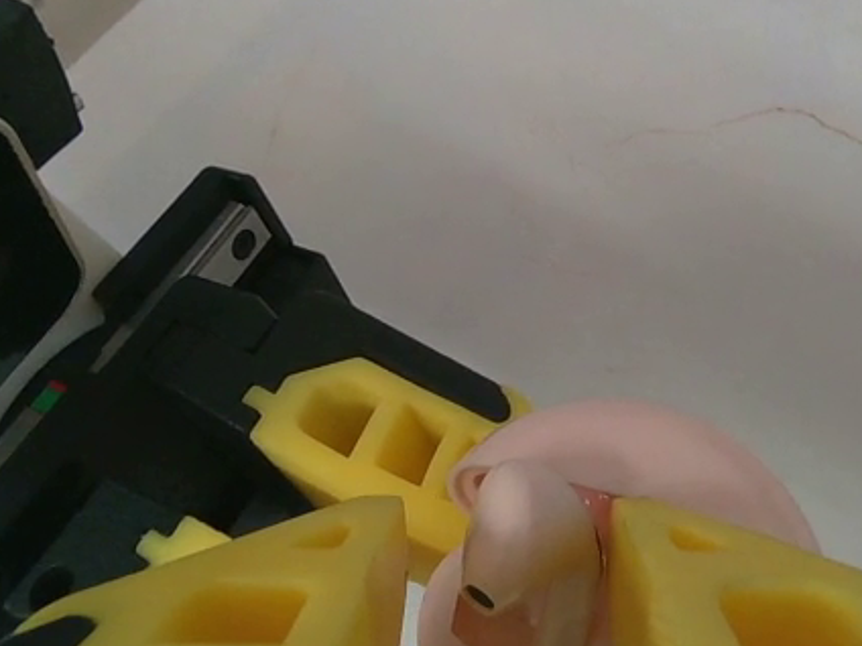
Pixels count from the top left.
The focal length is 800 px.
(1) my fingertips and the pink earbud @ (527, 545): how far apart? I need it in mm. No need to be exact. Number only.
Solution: 7
